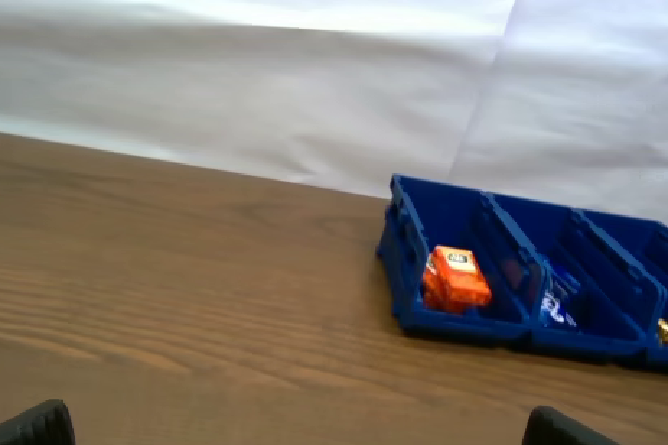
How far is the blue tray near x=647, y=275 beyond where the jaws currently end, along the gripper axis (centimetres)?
28.1 cm
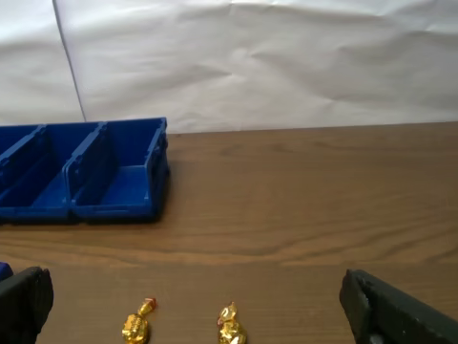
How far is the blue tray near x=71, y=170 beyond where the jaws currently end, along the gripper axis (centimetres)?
24.4 cm
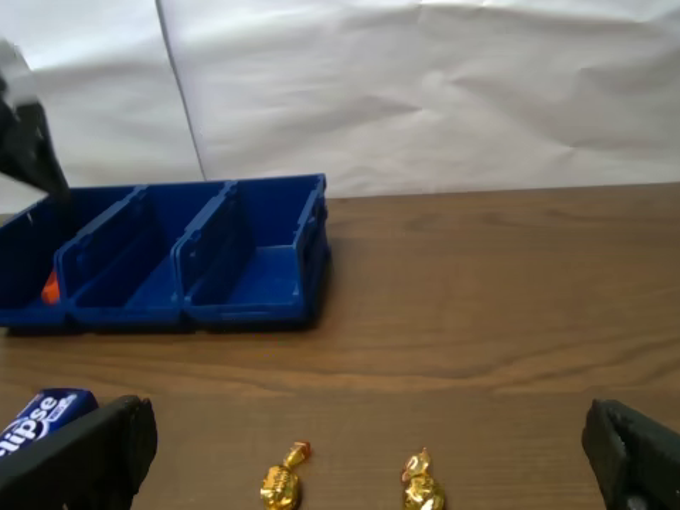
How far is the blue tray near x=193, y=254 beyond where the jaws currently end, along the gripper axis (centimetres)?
25.1 cm
